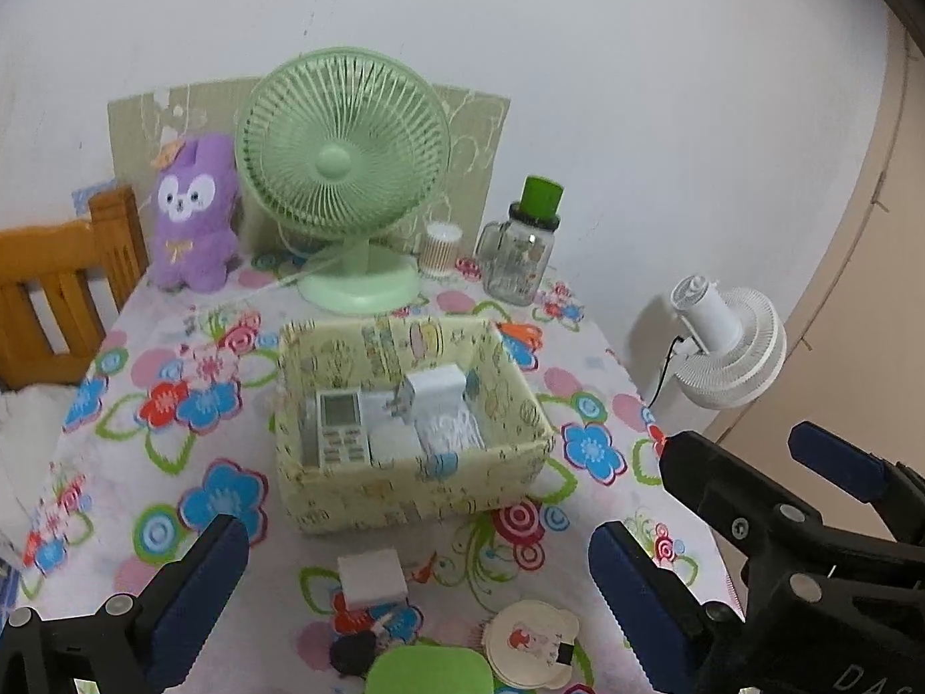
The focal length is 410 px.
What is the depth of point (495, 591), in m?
0.304
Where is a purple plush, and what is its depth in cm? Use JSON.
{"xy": [194, 245], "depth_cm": 46.2}
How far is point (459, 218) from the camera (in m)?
0.620
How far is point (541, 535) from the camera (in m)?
0.343
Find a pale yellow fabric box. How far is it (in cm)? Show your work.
Pixel: (345, 354)
Endpoints: (407, 319), (420, 520)
Span in the image = sqrt((420 - 407)^2 + (520 - 319)^2) = 201 px
Actual span ≈ 17.5 cm
Distance from the camera = focal length * actual span / span in the image = 410 * 17.5 / 201 = 35.7 cm
